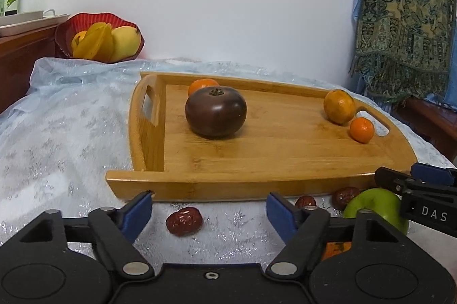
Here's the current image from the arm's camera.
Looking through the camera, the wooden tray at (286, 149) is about 266 millimetres away.
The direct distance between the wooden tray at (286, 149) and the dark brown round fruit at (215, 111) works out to 90 millimetres.
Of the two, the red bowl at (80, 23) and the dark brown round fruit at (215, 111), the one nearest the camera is the dark brown round fruit.
